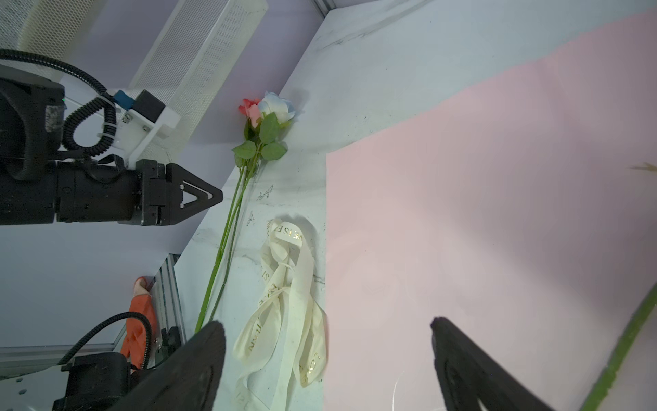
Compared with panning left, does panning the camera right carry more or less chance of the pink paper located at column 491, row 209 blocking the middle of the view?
more

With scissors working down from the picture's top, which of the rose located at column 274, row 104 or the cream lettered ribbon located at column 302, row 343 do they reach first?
the rose

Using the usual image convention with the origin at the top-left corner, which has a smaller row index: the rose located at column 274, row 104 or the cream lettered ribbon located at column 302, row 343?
the rose

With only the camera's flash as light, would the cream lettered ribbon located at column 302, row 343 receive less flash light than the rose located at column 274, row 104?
no

